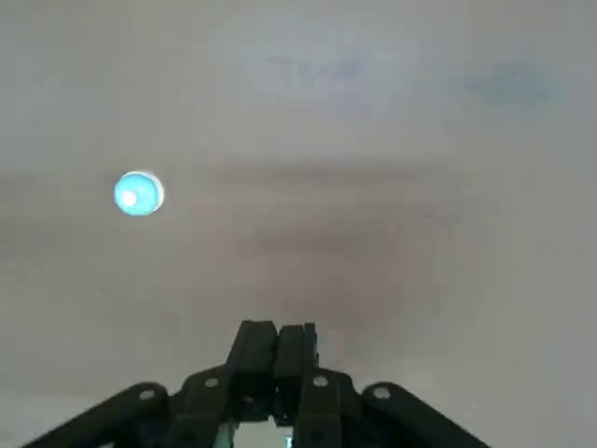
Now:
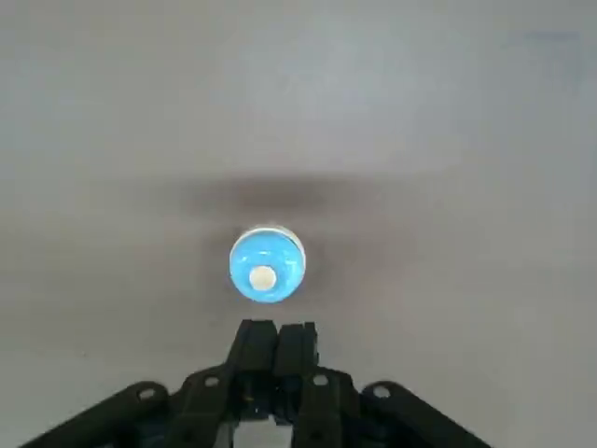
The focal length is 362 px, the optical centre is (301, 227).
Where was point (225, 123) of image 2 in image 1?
[108, 110]
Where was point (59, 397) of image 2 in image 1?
[24, 279]
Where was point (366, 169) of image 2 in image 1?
[191, 137]
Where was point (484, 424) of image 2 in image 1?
[285, 297]
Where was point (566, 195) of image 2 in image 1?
[310, 153]
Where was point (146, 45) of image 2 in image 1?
[58, 63]
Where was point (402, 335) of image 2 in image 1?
[226, 239]
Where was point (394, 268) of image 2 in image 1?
[215, 197]
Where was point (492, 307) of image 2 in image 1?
[278, 222]
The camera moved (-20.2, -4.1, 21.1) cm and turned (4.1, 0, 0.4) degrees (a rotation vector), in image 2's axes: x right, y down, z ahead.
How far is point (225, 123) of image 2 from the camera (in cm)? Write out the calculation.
In image 1: (108, 110)
Lens distortion: small
Corrected for the turn = (108, 110) rotated by (-4.1, 0, -0.4) degrees = (111, 139)
Parallax in x = 111 - 225 = -114 px
Pixels from centre = 111 - 301 = -190 px
Depth = (focal length * move right - pixels from centre * move ahead) / parallax = (362 * (-20.2) - (-190) * 21.1) / (-114) = (-7312.4 - (-4009)) / (-114) = -3303.4 / (-114) = 29.0 cm
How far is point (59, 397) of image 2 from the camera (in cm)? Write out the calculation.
In image 1: (24, 279)
Lens distortion: small
Corrected for the turn = (24, 279) rotated by (-4.1, 0, -0.4) degrees = (21, 308)
Parallax in y = 308 - 397 = -89 px
Pixels from centre = 308 - 227 = 81 px
Depth = (focal length * move down - pixels from centre * move ahead) / parallax = (362 * (-4.1) - 81 * 21.1) / (-89) = (-1484.2 - 1709.1) / (-89) = -3193.3 / (-89) = 35.9 cm
